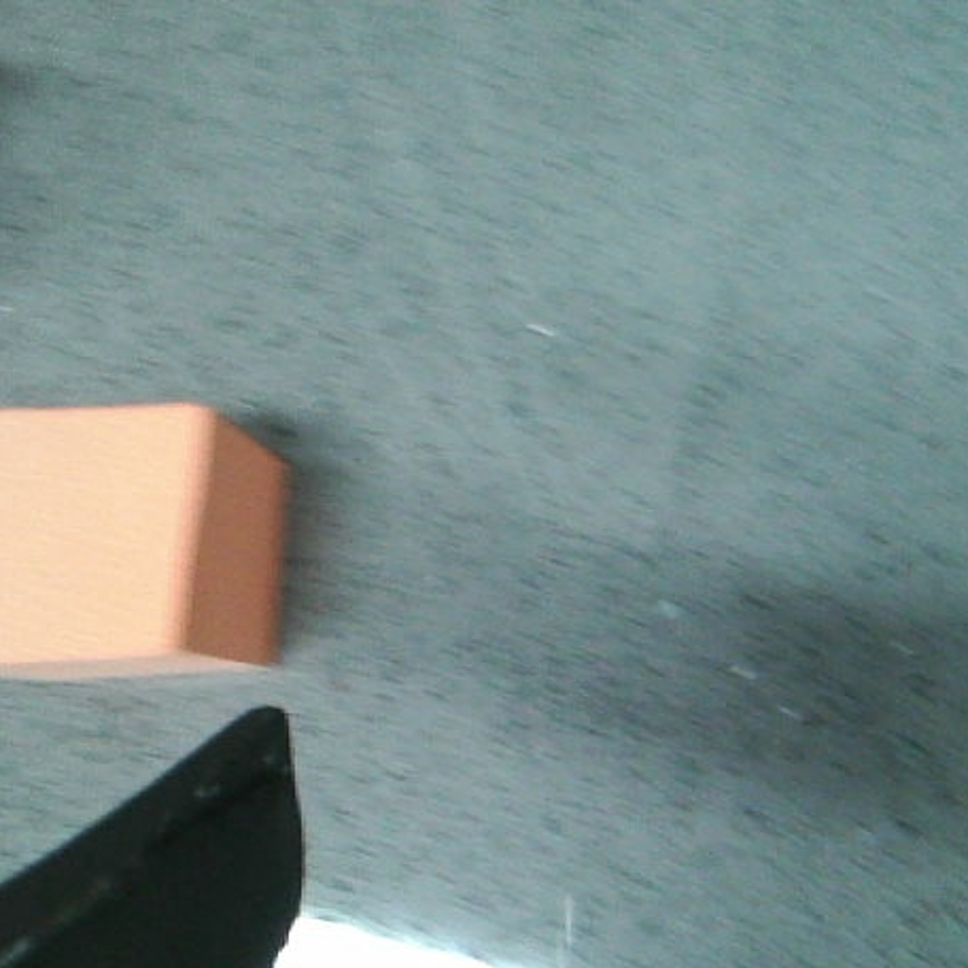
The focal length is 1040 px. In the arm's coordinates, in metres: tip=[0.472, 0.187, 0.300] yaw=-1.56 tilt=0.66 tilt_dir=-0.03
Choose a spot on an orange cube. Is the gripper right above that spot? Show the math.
Orange cube: pixel (119, 525)
Going straight down, the gripper lands at: (640, 792)
Gap right in the image ≈ -0.117 m
Gap up in the image ≈ 0.060 m
Image right, in the arm's axes = (cos(yaw), sin(yaw)) = (cos(-1.56), sin(-1.56)) = (0.011, -1.000)
Image up, in the arm's axes = (-sin(yaw), cos(yaw)) = (1.000, 0.011)
Move = gap right × image right + gap up × image up = -0.117 × (0.011, -1.000) + 0.060 × (1.000, 0.011) = (0.059, 0.118) m
Goal = tip + move = (0.472, 0.187) + (0.059, 0.118) = (0.531, 0.305) m
Length of the move = √(0.059² + 0.118²) = 0.132 m
Lined up (within 0.02 m)? 0.132 ≥ 0.02, so no
